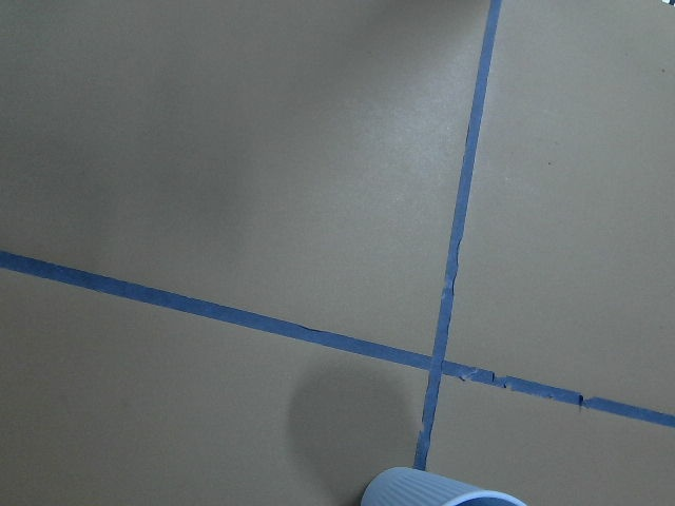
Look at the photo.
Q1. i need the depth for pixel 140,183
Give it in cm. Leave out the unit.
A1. 31.9

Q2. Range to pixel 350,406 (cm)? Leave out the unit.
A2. 33.3

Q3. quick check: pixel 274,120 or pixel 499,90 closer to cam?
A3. pixel 274,120

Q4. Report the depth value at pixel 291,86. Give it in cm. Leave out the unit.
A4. 35.9

